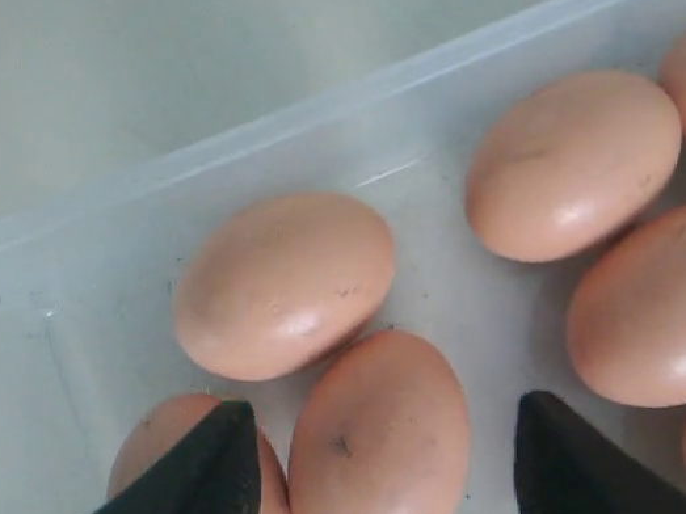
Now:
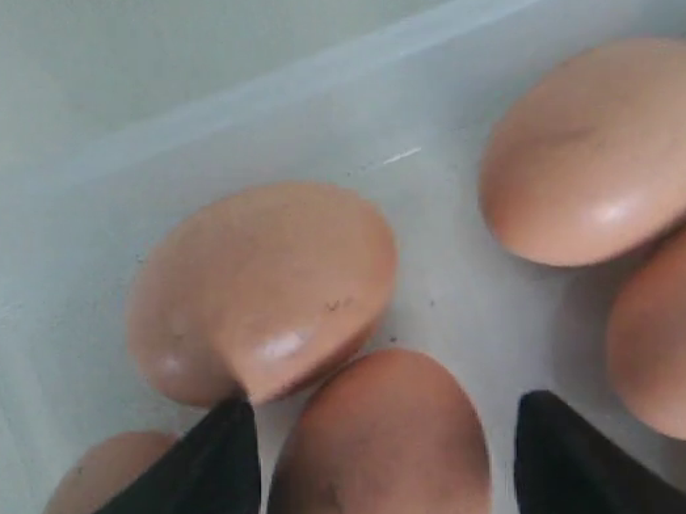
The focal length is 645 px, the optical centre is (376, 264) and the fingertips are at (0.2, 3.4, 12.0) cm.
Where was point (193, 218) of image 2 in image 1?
[226, 223]
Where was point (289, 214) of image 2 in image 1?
[306, 219]
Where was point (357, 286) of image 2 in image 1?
[363, 277]
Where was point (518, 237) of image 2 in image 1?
[494, 239]
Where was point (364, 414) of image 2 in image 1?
[367, 382]
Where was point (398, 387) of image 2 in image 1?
[395, 361]
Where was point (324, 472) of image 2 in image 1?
[335, 427]
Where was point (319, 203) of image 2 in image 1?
[332, 209]
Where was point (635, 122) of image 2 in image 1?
[589, 142]
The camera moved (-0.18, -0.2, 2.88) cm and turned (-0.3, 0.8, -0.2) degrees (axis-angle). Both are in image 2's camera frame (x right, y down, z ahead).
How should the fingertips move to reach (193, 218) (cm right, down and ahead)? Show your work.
In image 1: (226, 223)
Lens distortion: small
With the camera's turn undone = (226, 223) rotated by (0.3, -0.8, 0.2) degrees = (217, 219)
Parallax in x = 217 - 193 = 24 px
Pixels from centre = 217 - 376 = -159 px
Depth = (focal length * move right - pixels from centre * move ahead) / parallax = (645 * (-0.18) - (-159) * 2.88) / 24 = (-116.1 - (-457.92)) / 24 = 341.82 / 24 = 14.2 cm
Right of the camera = (x - centre x) * depth / focal length = (193 - 376) * 14.2 / 645 = -4.0 cm
Down from the camera = (y - centre y) * depth / focal length = (218 - 264) * 14.2 / 645 = -1.0 cm
Offset = (right, down, depth) - fingertips = (-4.0, -1.0, 14.2) - (0.2, 3.4, 12.0) = (-4.2, -4.4, 2.2) cm
Is that point where the fingertips would close? no
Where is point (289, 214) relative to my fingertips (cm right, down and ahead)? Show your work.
In image 1: (306, 219)
Lens distortion: small
With the camera's turn undone = (306, 219) rotated by (0.3, -0.8, 0.2) degrees = (297, 215)
Parallax in x = 297 - 289 = 8 px, too small to triangulate
Estimated depth: about 12.3 cm
Right of the camera = (x - centre x) * depth / focal length = (289 - 376) * 12.3 / 645 = -1.7 cm
Down from the camera = (y - centre y) * depth / focal length = (214 - 264) * 12.3 / 645 = -1.0 cm
Offset = (right, down, depth) - fingertips = (-1.7, -1.0, 12.3) - (0.2, 3.4, 12.0) = (-1.9, -4.4, 0.3) cm
Is that point where the fingertips would close? no
